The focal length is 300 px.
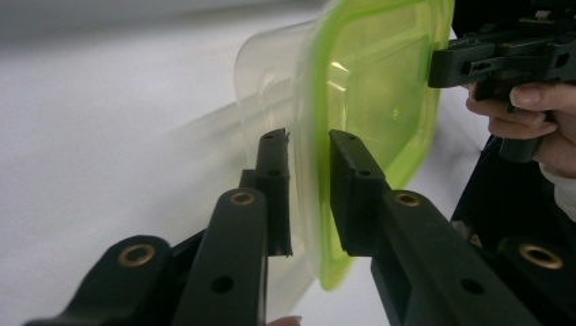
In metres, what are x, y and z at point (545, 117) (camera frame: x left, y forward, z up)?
(-0.194, 0.221, 0.035)

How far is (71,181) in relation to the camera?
10.7cm

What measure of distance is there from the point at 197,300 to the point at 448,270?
0.147ft

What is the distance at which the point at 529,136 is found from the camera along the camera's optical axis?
0.753 feet

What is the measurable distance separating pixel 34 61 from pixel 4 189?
0.05 meters

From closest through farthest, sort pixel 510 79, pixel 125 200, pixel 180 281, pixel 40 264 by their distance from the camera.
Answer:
pixel 180 281 < pixel 40 264 < pixel 125 200 < pixel 510 79

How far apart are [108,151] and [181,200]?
3.5 cm

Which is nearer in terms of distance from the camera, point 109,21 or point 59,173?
point 59,173

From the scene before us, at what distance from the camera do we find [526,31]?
208mm

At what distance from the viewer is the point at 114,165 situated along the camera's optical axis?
0.386 ft

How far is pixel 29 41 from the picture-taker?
0.364 ft

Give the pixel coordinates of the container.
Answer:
[374, 87]

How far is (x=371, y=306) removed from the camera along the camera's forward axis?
0.19 meters

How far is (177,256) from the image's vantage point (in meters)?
0.07

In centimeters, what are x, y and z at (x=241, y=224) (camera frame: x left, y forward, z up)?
(1.1, 6.6, -1.4)

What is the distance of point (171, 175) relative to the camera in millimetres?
131

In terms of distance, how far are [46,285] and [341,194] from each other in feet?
0.33

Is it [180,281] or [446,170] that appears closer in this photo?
[180,281]
